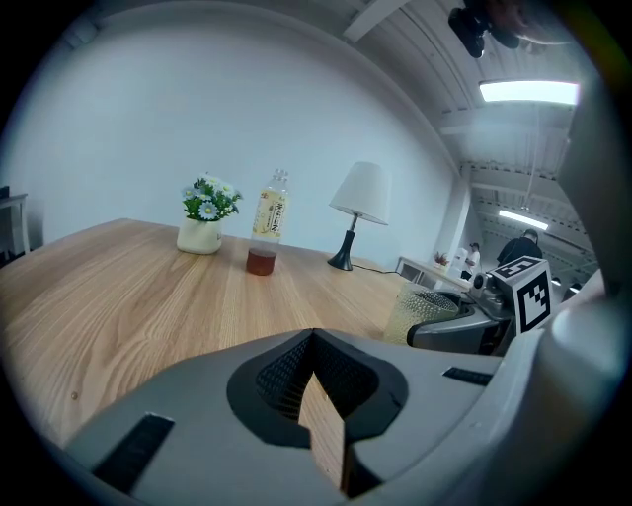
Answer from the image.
The depth of point (446, 258) is 190.9 centimeters.
The depth of point (448, 279) is 114.0 centimeters.
The depth of point (261, 148) is 79.9 centimeters.
The depth of point (280, 164) is 87.5 centimeters.
The depth of point (425, 239) is 179.1 centimeters.
The depth of point (320, 288) is 28.7 centimeters.
